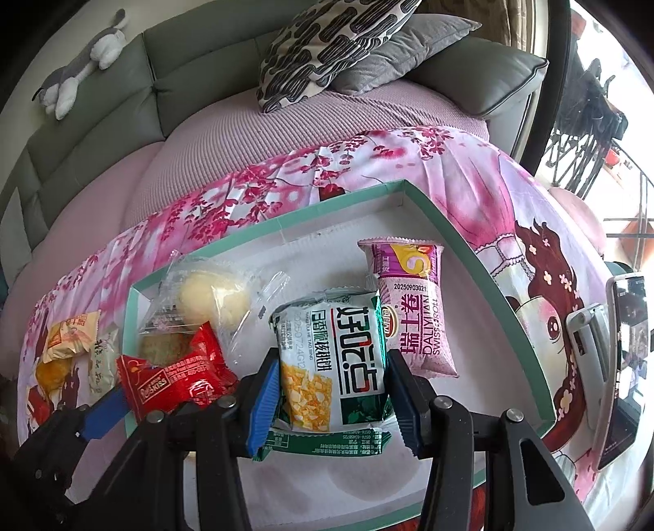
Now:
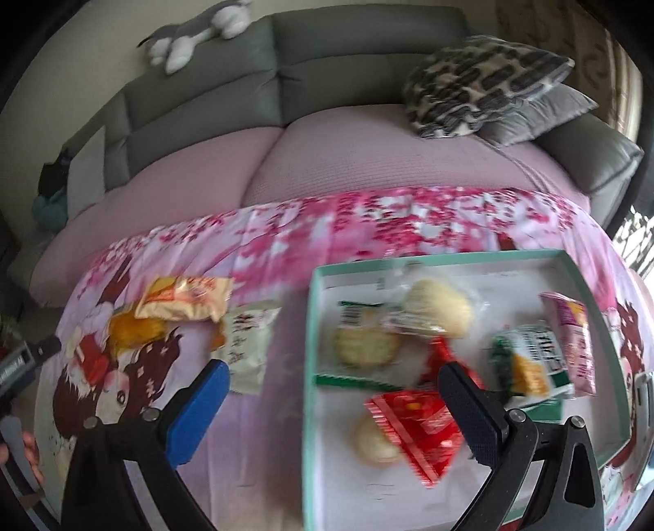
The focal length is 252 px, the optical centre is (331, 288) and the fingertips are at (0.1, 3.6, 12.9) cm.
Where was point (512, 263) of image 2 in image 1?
[331, 216]
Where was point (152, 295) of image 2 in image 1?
[50, 342]
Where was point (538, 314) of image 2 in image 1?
[364, 271]
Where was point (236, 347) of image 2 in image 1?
[97, 369]
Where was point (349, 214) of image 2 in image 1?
[176, 220]
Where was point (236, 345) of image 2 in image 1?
[97, 367]
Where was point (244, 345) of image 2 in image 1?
[100, 365]
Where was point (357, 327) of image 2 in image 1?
[153, 333]
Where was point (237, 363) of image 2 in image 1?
[99, 381]
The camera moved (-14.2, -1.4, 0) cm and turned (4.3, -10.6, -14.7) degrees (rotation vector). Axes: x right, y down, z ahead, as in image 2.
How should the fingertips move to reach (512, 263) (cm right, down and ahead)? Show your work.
In image 1: (331, 216)
Lens distortion: too large to triangulate
Estimated depth ~ 21.4 cm
Right of the camera ~ 19.0 cm
Down from the camera ~ -2.6 cm
From the fingertips = (right, down, depth) - fingertips = (19.0, -2.6, 21.4) - (0.1, 3.6, 12.9) = (18.9, -6.2, 8.5) cm
Between the fingers? no
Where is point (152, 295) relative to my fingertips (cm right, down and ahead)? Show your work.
In image 1: (50, 342)
Lens distortion: too large to triangulate
Estimated depth ~ 21.3 cm
Right of the camera ~ -18.6 cm
Down from the camera ~ 0.7 cm
From the fingertips = (right, down, depth) - fingertips = (-18.6, 0.7, 21.3) - (0.1, 3.6, 12.9) = (-18.7, -2.9, 8.4) cm
Between the fingers? no
